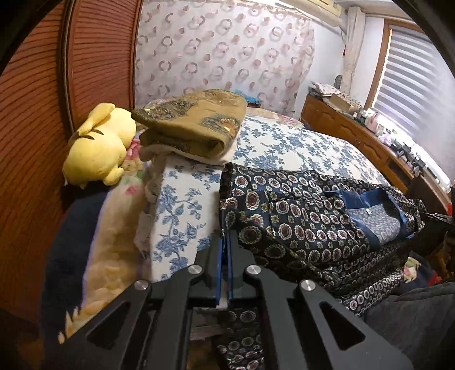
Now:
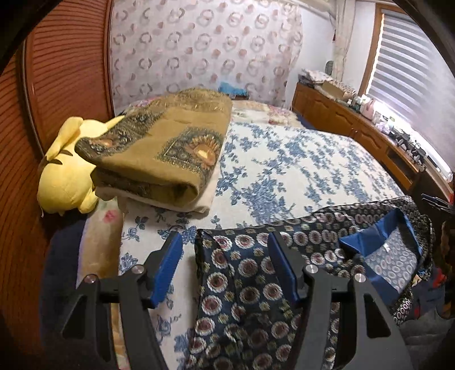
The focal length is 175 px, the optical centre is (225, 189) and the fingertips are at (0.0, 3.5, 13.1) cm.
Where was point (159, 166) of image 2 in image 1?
[200, 128]
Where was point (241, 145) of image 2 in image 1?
[252, 133]
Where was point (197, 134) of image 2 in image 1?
[223, 117]
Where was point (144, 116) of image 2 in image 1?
[183, 102]
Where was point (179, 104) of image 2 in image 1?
[207, 99]
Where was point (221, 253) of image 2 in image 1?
[241, 179]
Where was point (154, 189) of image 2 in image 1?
[192, 146]
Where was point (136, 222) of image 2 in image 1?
[175, 168]
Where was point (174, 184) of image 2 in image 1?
[209, 139]
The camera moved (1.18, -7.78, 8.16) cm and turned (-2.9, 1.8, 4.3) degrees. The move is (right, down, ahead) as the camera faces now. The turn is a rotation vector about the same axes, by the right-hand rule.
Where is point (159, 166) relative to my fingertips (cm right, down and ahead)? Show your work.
Same point in image 1: (200, 128)
Lens distortion: small
With the camera's turn undone = (200, 128) rotated by (2.9, -1.8, -4.3) degrees = (189, 120)
Parallax in y = 120 - 166 = -46 px
Pixels from centre = 120 - 189 = -69 px
Depth = (focal length * move down - pixels from centre * move ahead) / parallax = (175 * (-7.78) - (-69) * 8.16) / (-46) = (-1361.5 - (-563.04)) / (-46) = -798.46 / (-46) = 17.4 cm
Right of the camera ≈ -6.9 cm
Down from the camera ≈ -2.4 cm
Offset = (right, down, depth) - fingertips = (-6.9, -2.4, 17.4) - (0.0, 3.5, 13.1) = (-6.9, -5.9, 4.3) cm
If I closed now, would that point be between the fingertips? no
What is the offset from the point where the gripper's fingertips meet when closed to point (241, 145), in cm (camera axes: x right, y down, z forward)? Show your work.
Same point in image 1: (252, 133)
Lens distortion: too large to triangulate
Estimated depth ≈ 32.9 cm
Right of the camera ≈ 3.0 cm
Down from the camera ≈ -8.5 cm
Offset = (right, down, depth) - fingertips = (3.0, -8.5, 32.9) - (0.0, 3.5, 13.1) = (3.0, -12.0, 19.8) cm
If I closed now, would that point be between the fingertips? no
